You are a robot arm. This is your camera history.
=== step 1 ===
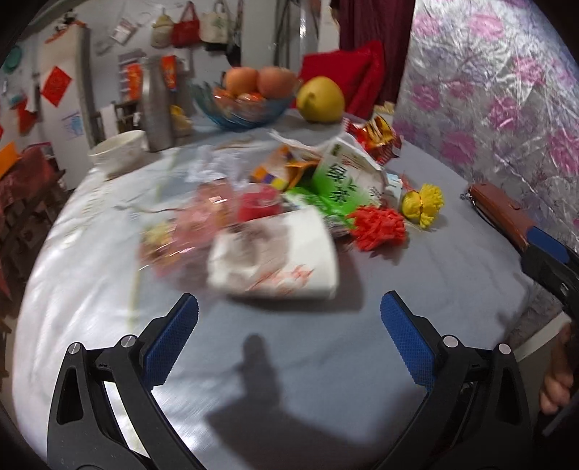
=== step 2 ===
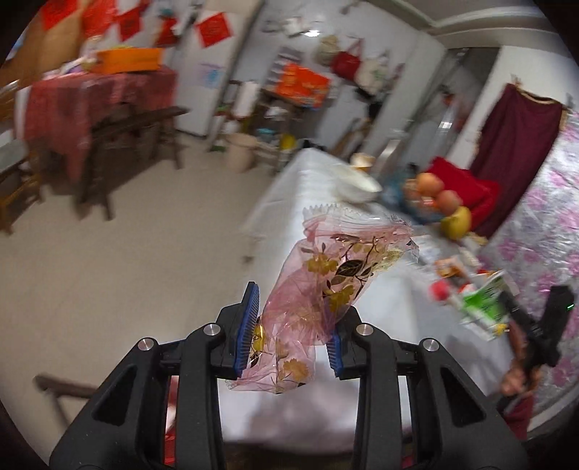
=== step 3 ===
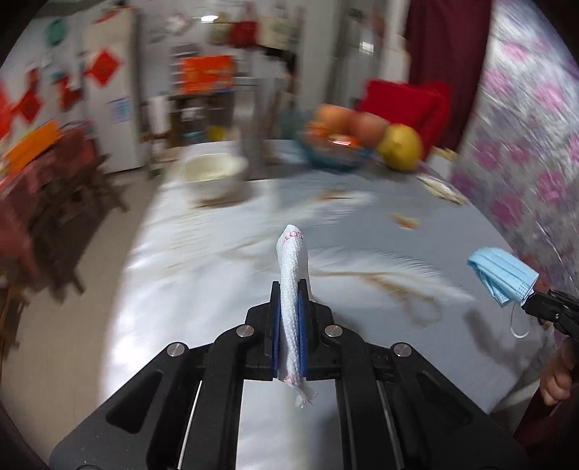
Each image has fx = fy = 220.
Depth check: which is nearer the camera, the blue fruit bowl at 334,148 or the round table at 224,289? Looks like the round table.
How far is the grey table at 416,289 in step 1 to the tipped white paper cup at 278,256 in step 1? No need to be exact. It comes to 13 centimetres.
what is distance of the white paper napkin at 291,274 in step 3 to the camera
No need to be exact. Around 12 centimetres.
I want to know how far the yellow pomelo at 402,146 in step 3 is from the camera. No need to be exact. The camera is 48 centimetres from the yellow pomelo at 402,146 in step 3.
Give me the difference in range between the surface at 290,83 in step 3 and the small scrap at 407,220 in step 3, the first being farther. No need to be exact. Close to 151 centimetres.
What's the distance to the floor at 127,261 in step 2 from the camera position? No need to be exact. That's 86 centimetres.
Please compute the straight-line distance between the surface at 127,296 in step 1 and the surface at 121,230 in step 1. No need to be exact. ~10 centimetres
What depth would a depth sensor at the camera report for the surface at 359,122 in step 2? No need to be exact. It's 216 centimetres away.
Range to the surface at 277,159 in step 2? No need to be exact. About 203 centimetres.
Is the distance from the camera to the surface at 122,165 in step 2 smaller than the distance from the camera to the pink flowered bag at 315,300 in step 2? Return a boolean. false
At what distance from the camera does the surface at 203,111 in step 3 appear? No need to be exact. The surface at 203,111 in step 3 sits about 156 centimetres away.
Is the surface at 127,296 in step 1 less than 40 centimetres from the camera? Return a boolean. true
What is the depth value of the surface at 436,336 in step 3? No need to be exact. Estimated at 20 centimetres.
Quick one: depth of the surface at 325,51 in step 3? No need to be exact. About 158 centimetres.
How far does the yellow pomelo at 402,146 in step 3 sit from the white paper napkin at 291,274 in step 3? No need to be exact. About 52 centimetres apart.
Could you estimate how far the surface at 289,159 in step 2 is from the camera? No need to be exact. I'd say 214 centimetres.
